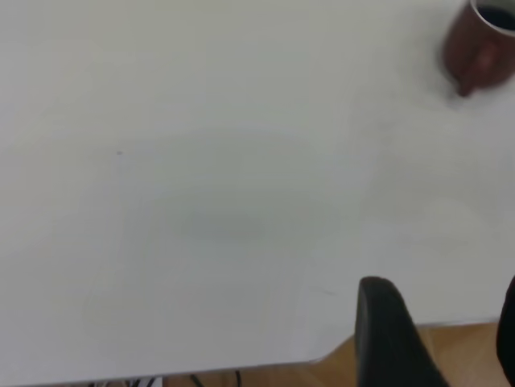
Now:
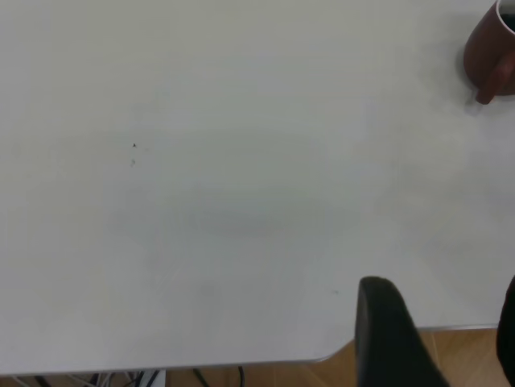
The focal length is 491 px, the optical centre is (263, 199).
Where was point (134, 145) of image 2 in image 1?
[119, 151]
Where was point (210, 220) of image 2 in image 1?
[200, 225]
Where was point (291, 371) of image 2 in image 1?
[289, 372]
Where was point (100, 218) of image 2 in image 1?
[89, 229]
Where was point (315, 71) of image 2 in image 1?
[298, 71]
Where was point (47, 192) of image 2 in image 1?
[35, 205]
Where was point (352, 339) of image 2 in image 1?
[348, 335]
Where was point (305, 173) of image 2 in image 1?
[293, 173]
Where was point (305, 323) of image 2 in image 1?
[300, 322]
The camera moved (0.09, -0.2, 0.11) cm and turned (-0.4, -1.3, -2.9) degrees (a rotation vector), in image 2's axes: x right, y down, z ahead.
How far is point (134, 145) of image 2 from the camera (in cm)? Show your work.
In image 1: (119, 151)
Lens distortion: small
With the camera's turn undone = (119, 151) rotated by (0.4, 1.3, 2.9) degrees = (134, 141)
Parallax in y = 141 - 145 = -4 px, too small to triangulate
Depth ≈ 54.5 cm
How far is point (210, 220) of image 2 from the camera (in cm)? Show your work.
In image 1: (200, 225)
Lens distortion: small
With the camera's turn undone = (200, 225) rotated by (0.4, 1.3, 2.9) degrees = (210, 219)
Parallax in y = 219 - 220 = -1 px, too small to triangulate
Depth ≈ 51.0 cm
